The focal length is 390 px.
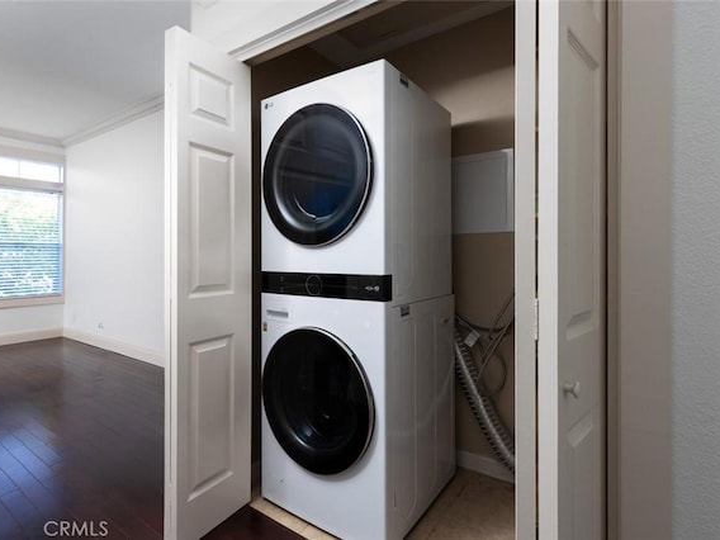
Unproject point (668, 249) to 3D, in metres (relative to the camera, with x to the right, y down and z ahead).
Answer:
(0.76, -0.05, 0.94)

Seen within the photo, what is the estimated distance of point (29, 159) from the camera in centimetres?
515

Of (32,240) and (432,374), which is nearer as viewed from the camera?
(432,374)

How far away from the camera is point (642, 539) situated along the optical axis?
99 centimetres

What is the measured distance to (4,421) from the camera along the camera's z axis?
108 inches

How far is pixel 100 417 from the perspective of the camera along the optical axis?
281cm

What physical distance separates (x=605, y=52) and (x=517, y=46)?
466 mm

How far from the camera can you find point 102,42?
2.83m

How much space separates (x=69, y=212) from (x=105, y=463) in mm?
4572

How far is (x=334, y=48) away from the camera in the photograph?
239 cm

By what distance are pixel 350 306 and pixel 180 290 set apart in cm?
65

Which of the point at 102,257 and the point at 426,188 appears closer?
the point at 426,188

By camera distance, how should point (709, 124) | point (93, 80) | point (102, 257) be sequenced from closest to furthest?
point (709, 124) < point (93, 80) < point (102, 257)

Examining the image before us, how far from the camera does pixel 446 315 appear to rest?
190cm

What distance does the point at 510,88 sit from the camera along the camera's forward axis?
6.62 ft

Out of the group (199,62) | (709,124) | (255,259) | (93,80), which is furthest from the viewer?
(93,80)

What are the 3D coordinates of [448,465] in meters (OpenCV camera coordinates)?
(0.45, 0.99, 1.94)

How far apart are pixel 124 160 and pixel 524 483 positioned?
16.8 feet

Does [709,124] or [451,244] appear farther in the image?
[451,244]

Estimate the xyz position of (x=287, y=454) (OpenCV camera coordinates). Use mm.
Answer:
(-313, 797, 1680)

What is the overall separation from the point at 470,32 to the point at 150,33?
2157 mm

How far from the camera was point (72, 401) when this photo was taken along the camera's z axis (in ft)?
10.3

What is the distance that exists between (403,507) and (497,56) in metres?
2.22
